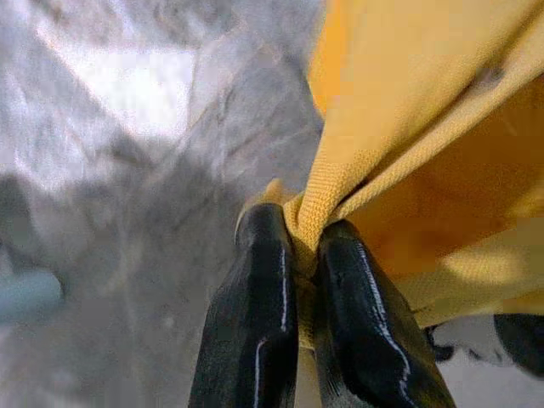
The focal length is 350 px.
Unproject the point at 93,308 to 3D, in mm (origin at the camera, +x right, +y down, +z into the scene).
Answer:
(-342, 198, 645)

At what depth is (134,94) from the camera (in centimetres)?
66.7

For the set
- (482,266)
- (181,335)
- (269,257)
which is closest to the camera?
(269,257)

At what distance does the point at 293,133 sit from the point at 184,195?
0.241 metres

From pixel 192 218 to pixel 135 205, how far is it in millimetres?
111

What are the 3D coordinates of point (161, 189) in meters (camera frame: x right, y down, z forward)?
(-0.218, -0.024, 0.657)

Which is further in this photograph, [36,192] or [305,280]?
[36,192]

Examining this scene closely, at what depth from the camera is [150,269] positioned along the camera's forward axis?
650 millimetres

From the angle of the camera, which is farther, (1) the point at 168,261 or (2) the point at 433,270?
(1) the point at 168,261

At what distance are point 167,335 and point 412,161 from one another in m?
0.667

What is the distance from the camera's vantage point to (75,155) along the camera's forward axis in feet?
2.160

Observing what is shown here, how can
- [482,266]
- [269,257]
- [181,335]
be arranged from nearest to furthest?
[269,257], [482,266], [181,335]

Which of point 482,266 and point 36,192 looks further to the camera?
point 36,192

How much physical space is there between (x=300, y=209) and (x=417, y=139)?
0.031 meters

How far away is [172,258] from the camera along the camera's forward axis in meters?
0.651

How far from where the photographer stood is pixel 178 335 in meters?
0.648

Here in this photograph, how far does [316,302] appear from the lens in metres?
0.072

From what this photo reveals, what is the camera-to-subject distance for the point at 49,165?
656 mm

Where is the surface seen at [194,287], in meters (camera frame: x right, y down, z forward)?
(-0.153, 0.160, 0.651)

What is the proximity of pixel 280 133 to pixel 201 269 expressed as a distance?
30.0cm

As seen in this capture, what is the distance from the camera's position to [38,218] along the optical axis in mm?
651

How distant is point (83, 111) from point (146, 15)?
0.225m

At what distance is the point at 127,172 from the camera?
658 mm
